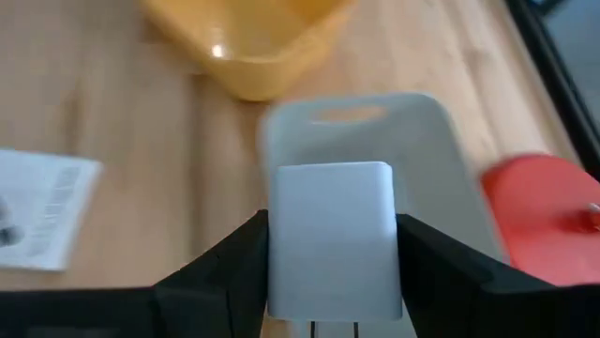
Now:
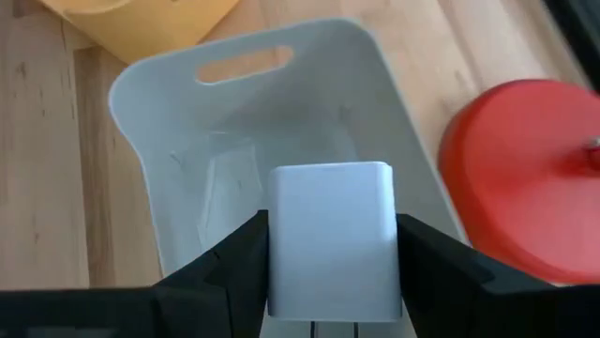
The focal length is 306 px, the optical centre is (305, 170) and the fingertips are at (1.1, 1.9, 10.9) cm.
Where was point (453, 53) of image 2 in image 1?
[480, 126]
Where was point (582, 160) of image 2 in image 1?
[580, 222]
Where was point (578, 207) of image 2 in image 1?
[578, 258]
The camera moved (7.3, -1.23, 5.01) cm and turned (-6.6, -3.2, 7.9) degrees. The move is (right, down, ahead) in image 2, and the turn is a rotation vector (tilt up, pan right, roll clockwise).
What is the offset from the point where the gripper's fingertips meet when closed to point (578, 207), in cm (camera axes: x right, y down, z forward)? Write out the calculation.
In image 1: (578, 258)
Lens distortion: small
Corrected for the turn = (578, 258) rotated by (6.6, 3.2, -7.9) degrees = (612, 184)
Shift in x = 612 - 578 = 34 px
Pixels from centre = 612 - 305 = 307 px
Depth = (focal length · move right - pixels from centre · move ahead) / shift = (306 · 7.3 - 307 · 5.01) / 34 = (2233.8 - 1538.07) / 34 = 695.73 / 34 = 20.5 cm
Right of the camera ≈ 18.6 cm
Down from the camera ≈ 2.5 cm
From the fingertips = (right, down, depth) - fingertips = (18.6, 2.5, 20.5) - (1.1, 1.9, 10.9) = (17.5, 0.6, 9.6) cm
Between the fingers? no
